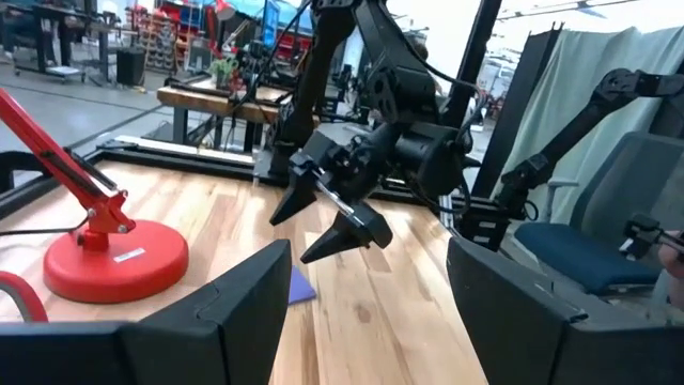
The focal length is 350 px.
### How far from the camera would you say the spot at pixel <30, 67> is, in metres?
4.287 metres

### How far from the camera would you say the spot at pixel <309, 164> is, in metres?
0.433 metres

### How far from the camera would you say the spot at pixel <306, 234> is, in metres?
0.603 metres

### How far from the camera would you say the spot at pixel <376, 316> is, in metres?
0.441 metres

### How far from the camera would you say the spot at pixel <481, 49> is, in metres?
0.740 metres

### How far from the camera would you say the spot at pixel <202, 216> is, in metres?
0.583 metres

